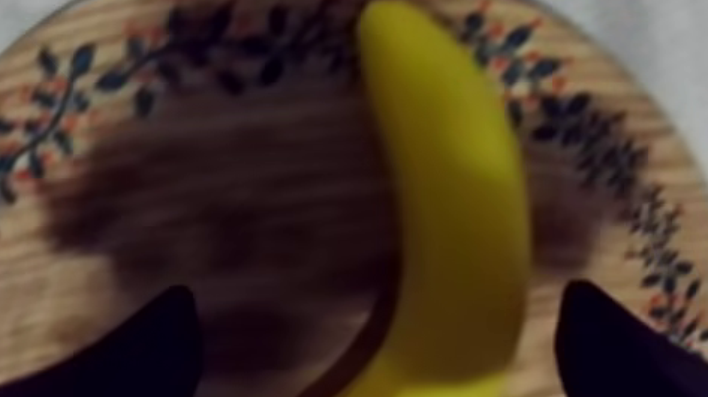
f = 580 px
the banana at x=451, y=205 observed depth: 120 millimetres
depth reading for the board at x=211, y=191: 149 millimetres
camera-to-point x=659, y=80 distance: 149 millimetres
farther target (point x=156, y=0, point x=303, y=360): point x=303, y=360
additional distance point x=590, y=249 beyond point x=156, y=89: 24 millimetres
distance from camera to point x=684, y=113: 153 millimetres
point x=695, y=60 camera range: 148 millimetres
